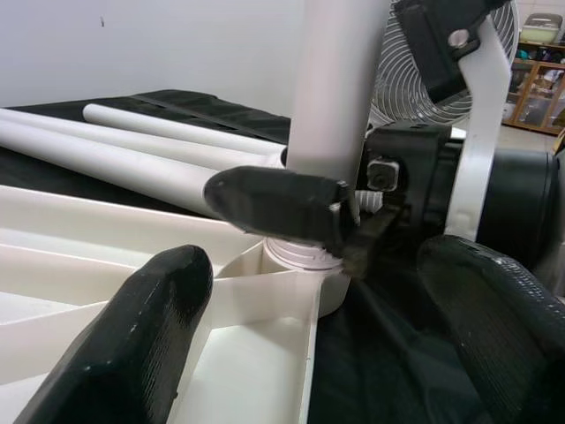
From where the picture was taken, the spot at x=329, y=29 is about 13 cm away.
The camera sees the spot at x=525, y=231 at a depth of 11 cm.
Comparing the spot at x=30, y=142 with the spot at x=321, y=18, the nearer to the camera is the spot at x=321, y=18.
